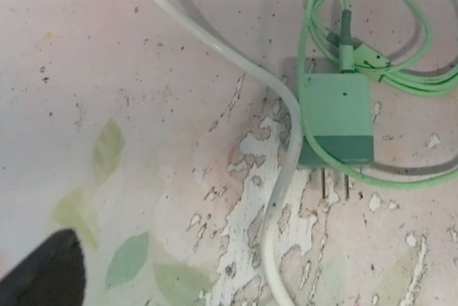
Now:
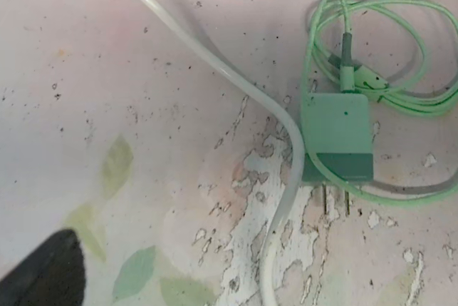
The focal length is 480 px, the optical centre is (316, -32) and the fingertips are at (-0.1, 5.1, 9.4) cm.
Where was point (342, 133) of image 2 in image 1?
[341, 115]
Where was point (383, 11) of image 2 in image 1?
out of view
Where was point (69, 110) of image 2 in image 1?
[58, 93]
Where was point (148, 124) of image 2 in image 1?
[140, 107]
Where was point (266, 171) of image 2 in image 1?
[262, 154]
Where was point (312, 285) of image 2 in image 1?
[311, 270]
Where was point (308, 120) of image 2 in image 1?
[306, 101]
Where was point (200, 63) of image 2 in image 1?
[194, 43]
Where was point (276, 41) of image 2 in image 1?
[273, 19]
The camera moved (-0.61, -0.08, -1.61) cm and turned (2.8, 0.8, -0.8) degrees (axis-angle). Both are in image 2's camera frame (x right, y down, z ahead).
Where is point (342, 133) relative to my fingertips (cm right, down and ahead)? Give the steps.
Match in image 1: (341, 115)
Lens distortion: small
Without the rotation = (341, 115) rotated by (-2.8, -0.8, 0.8) degrees = (332, 141)
Disparity in x = 332 - 342 = -10 px
Pixels from centre = 332 - 316 = 16 px
Depth = (focal length * move right - pixels from centre * move ahead) / disparity = (480 * (-0.61) - 16 * (-1.61)) / (-10) = (-292.8 - (-25.76)) / (-10) = -267.04 / (-10) = 26.7 cm
Right of the camera ~ 1.5 cm
Down from the camera ~ 8.5 cm
From the fingertips = (right, down, depth) - fingertips = (1.5, 8.5, 26.7) - (-0.1, 5.1, 9.4) = (1.6, 3.4, 17.3) cm
Is that point where the fingertips would close? no
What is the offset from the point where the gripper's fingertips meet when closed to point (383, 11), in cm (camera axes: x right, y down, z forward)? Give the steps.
Match in image 1: out of view, so can't triangulate
Depth by eye ~ 33.1 cm
Right of the camera ~ 4.7 cm
Down from the camera ~ 2.7 cm
From the fingertips = (right, down, depth) - fingertips = (4.7, 2.7, 33.1) - (-0.1, 5.1, 9.4) = (4.8, -2.4, 23.7) cm
Is that point where the fingertips would close? no
